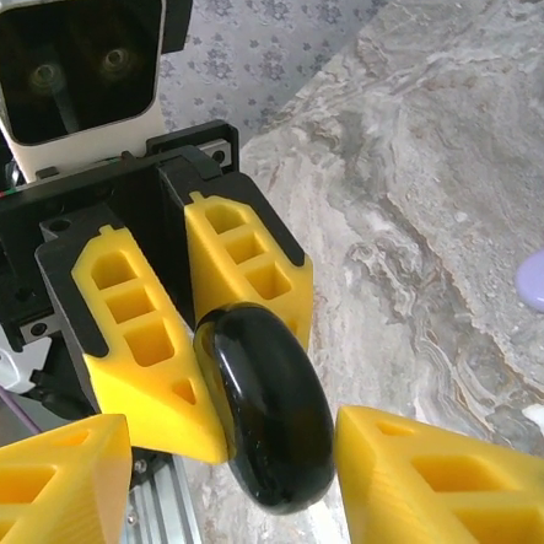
To push the white fleck aside, should the gripper travel along the left or right part of the frame?
Answer:
Right
If this photo were flipped horizontally, would the white fleck appear on the right or left side of the gripper?
Answer:
Left
